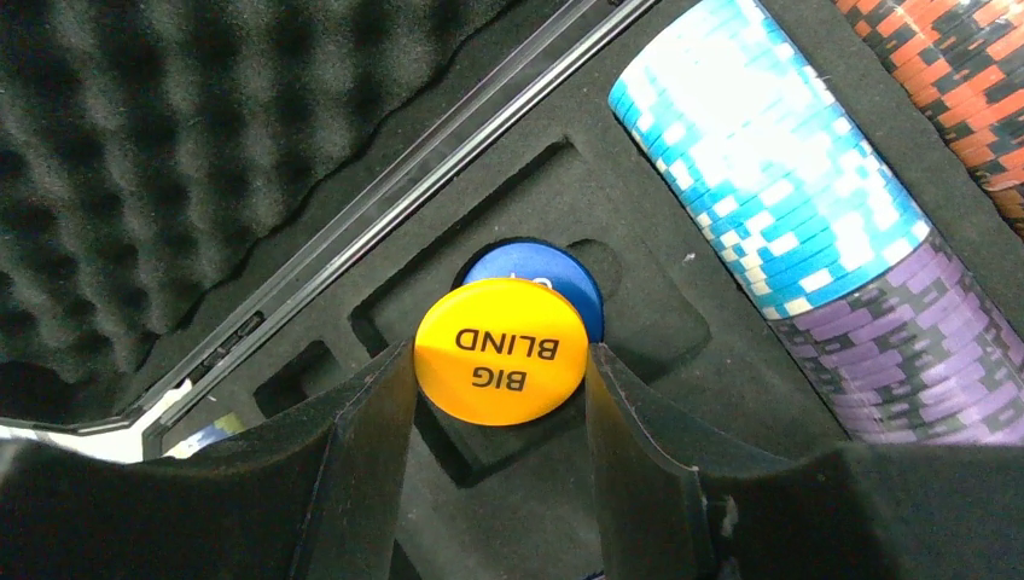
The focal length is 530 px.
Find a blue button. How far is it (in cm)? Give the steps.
Position in the image: (553, 272)
Edges: (483, 254), (603, 307)
Size in pixels = sqrt((603 - 483)**2 + (307 - 254)**2) = 131 px
True size ~ 4.0 cm
Distance = focal length * true size / size in pixels = 530 * 4.0 / 131 = 16.2 cm
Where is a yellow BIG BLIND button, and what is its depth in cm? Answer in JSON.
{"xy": [500, 340], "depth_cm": 13.9}
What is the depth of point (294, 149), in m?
0.16
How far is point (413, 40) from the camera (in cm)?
14.2
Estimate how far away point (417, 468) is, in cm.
16.7
